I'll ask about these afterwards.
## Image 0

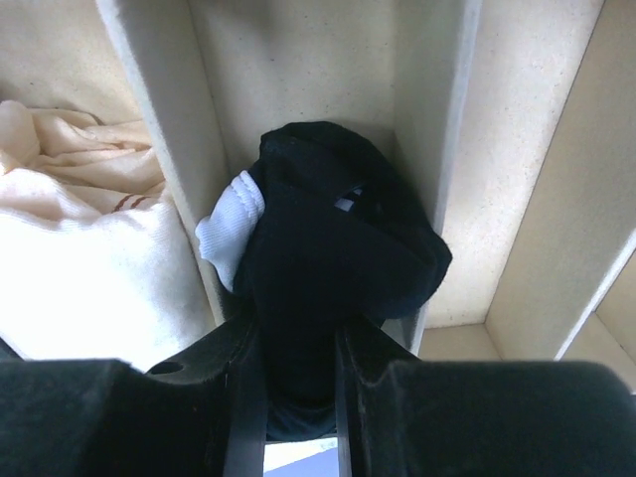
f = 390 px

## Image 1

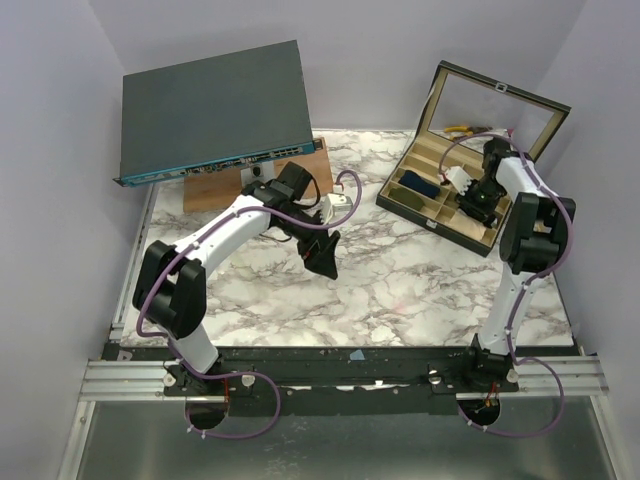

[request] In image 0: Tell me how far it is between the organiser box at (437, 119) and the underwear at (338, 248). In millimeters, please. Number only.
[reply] 38
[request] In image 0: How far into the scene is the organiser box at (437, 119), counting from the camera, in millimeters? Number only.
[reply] 85
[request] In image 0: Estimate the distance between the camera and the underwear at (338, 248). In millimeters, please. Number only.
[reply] 98
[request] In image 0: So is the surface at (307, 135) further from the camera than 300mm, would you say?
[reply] no
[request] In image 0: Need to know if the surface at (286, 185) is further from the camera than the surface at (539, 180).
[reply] no
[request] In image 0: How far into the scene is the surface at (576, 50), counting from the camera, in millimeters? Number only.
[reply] 113
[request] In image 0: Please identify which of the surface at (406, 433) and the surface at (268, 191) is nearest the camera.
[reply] surface at (406, 433)
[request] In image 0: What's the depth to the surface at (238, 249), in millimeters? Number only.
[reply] 96
